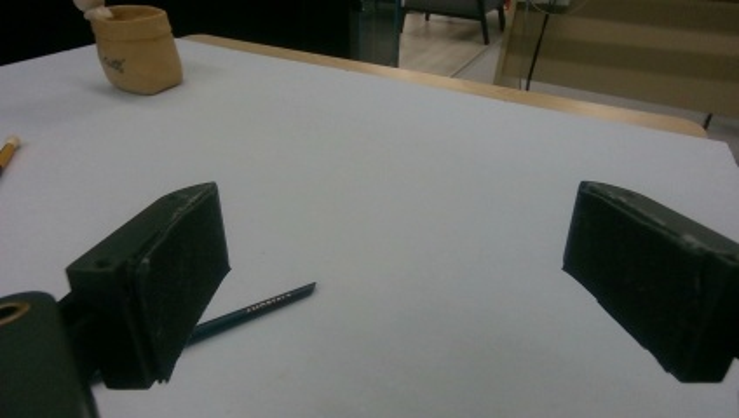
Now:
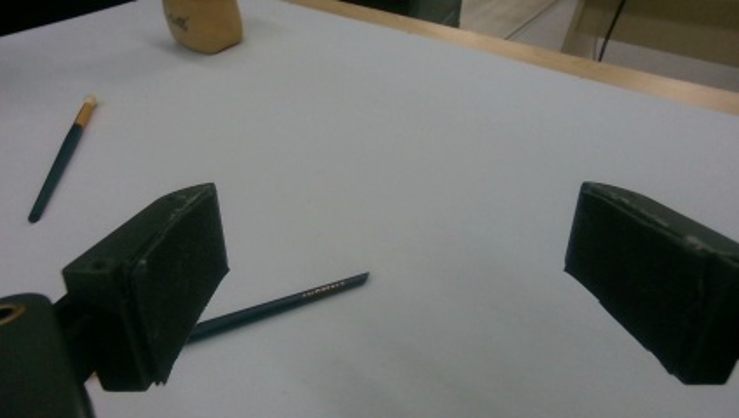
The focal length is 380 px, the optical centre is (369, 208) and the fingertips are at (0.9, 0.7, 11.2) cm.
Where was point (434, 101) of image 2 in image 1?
[374, 126]
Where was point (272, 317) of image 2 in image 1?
[217, 335]
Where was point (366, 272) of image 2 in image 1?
[313, 282]
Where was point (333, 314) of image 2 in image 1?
[281, 326]
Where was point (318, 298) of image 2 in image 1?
[263, 313]
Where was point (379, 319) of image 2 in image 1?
[329, 327]
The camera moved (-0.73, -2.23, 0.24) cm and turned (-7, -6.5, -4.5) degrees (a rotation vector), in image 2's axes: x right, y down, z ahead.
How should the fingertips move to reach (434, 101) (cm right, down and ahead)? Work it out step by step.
Same point in image 1: (374, 126)
Lens distortion: small
Corrected for the turn = (374, 126) rotated by (7, 6.5, 4.5) degrees = (427, 77)
Disparity in y = 77 − 101 = -24 px
Pixels from centre = 77 − 208 = -131 px
Depth = (focal length × move down − pixels from centre × move ahead) / disparity = (380 × (-2.23) − (-131) × 0.24) / (-24) = (-847.4 − (-31.44)) / (-24) = -815.96 / (-24) = 34.0 cm
Right of the camera = (x − centre x) × depth / focal length = (434 − 369) × 34.0 / 380 = 5.8 cm
Down from the camera = (y − centre y) × depth / focal length = (101 − 208) × 34.0 / 380 = -9.6 cm
Offset = (right, down, depth) − fingertips = (5.8, -9.6, 34.0) − (0.9, 0.7, 11.2) = (4.9, -10.3, 22.8) cm
Between the fingers? no
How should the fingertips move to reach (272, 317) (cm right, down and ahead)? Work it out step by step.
Same point in image 1: (217, 335)
Lens distortion: small
Corrected for the turn = (217, 335) rotated by (7, 6.5, 4.5) degrees = (262, 272)
Disparity in y = 272 − 317 = -45 px
Pixels from centre = 272 − 208 = 64 px
Depth = (focal length × move down − pixels from centre × move ahead) / disparity = (380 × (-2.23) − 64 × 0.24) / (-45) = (-847.4 − 15.36) / (-45) = -862.76 / (-45) = 19.2 cm
Right of the camera = (x − centre x) × depth / focal length = (272 − 369) × 19.2 / 380 = -4.9 cm
Down from the camera = (y − centre y) × depth / focal length = (317 − 208) × 19.2 / 380 = 5.5 cm
Offset = (right, down, depth) − fingertips = (-4.9, 5.5, 19.2) − (0.9, 0.7, 11.2) = (-5.8, 4.8, 8.0) cm
Between the fingers? no
